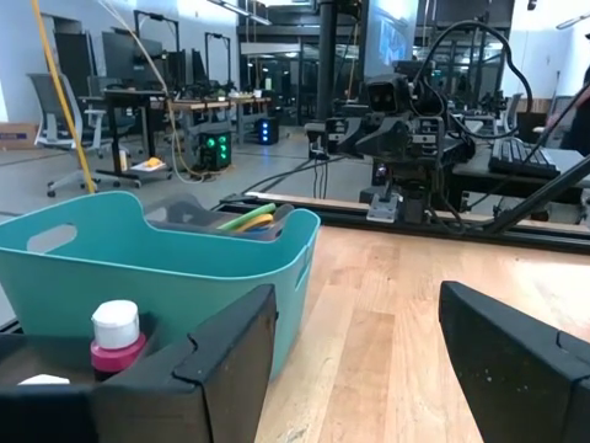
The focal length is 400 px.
Of the spot at pixel (128, 96) and the spot at pixel (278, 17), nearest the camera position is the spot at pixel (128, 96).
Between the spot at pixel (203, 297) and the spot at pixel (189, 89), the one that lies farther from the camera is the spot at pixel (189, 89).
Given the spot at pixel (74, 377) and the spot at pixel (327, 90), the farther one from the lens is the spot at pixel (327, 90).
A straight line from the spot at pixel (189, 89) to the spot at pixel (327, 90) would be 146.0 inches long.
The z-distance from the camera to the spot at pixel (422, 111) is 23.7 inches.
